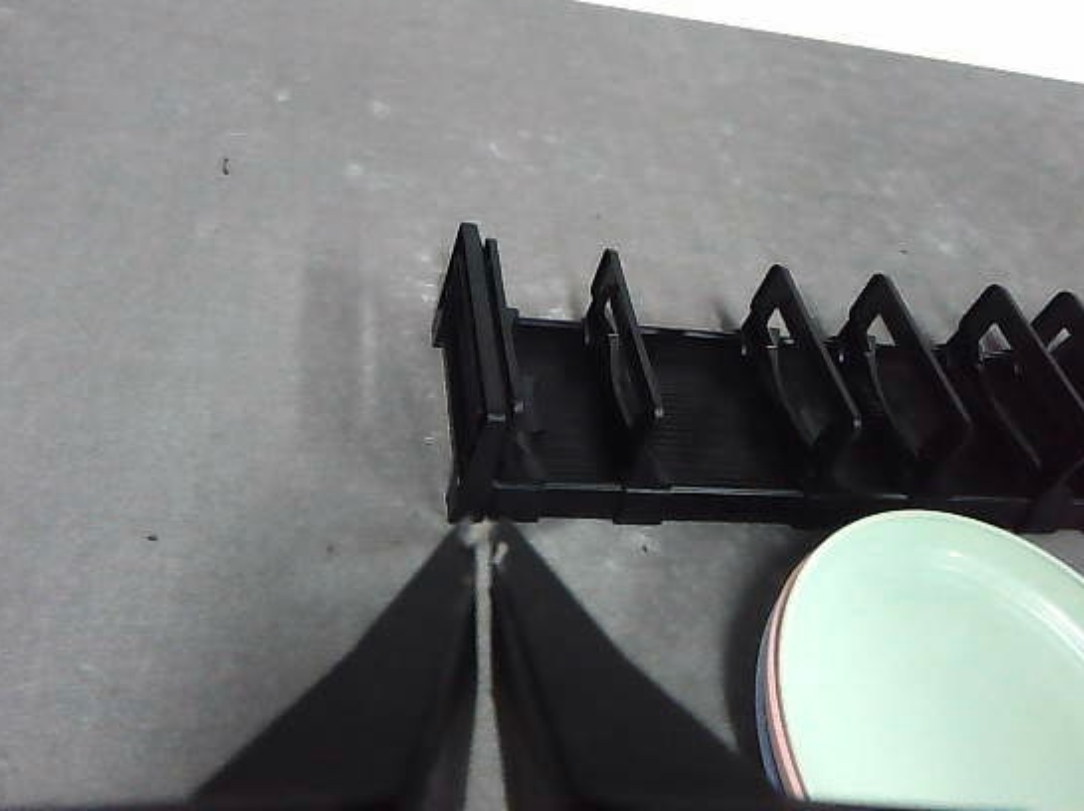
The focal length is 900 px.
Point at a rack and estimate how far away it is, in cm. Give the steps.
Pixel: (603, 414)
Opposite edges: (767, 521), (773, 266)
Size in the image = √((773 - 767)² + (521 - 266)²) = 255 px
Actual size ≈ 12.9 cm
Depth = focal length × actual size / size in the image = 900 × 12.9 / 255 = 45.5 cm
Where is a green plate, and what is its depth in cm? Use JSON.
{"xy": [943, 647], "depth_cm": 40.1}
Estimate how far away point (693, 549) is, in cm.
42.5
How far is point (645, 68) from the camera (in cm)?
72.4
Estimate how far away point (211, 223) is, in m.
0.502
